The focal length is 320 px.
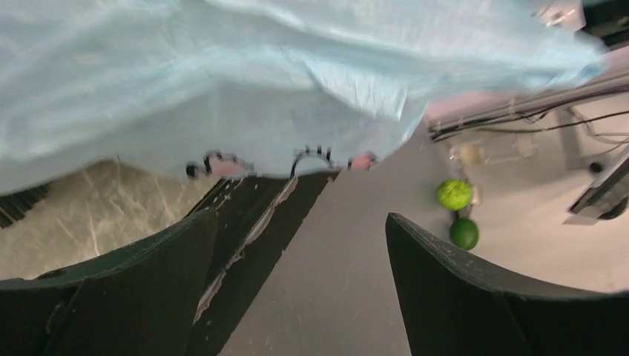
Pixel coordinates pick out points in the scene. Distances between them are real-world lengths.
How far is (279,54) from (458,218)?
0.804 metres

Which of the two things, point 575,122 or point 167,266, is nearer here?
point 167,266

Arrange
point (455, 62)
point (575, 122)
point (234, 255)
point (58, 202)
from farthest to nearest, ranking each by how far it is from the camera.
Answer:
point (575, 122) > point (234, 255) > point (58, 202) > point (455, 62)

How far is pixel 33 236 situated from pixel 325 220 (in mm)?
336

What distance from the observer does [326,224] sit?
487 millimetres

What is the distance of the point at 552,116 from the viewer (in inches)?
25.76

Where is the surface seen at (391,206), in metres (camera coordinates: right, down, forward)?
(0.151, 0.051, 0.622)

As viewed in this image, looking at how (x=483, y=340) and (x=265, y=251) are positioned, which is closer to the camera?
(x=483, y=340)

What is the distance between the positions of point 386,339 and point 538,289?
1.807 ft

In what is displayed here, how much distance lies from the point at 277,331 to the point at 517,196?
921 millimetres

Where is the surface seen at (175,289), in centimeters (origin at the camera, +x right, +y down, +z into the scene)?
(-4.6, 3.7, 10.6)

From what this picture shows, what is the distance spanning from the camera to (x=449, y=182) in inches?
28.92

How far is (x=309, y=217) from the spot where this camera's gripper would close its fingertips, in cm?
31.6

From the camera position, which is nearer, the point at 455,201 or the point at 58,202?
the point at 58,202

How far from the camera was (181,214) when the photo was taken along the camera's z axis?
0.340 meters

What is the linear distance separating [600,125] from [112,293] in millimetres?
844

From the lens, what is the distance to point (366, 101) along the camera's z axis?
132 millimetres

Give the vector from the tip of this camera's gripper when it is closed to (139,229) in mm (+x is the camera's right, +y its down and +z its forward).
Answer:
(-163, 31, 160)

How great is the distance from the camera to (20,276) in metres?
0.246

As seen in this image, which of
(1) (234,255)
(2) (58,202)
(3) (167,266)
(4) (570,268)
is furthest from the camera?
(4) (570,268)

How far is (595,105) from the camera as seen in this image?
60.6cm

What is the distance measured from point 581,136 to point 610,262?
1.965ft

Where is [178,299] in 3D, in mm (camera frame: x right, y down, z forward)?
(-46, 41, 109)

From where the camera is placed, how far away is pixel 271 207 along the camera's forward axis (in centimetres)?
41.8

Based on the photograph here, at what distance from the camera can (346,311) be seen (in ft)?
1.604

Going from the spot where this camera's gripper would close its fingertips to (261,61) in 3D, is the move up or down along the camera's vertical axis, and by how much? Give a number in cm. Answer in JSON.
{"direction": "up", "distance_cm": 6.5}

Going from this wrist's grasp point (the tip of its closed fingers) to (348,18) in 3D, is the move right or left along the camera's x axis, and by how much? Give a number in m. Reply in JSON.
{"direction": "right", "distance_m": 0.020}
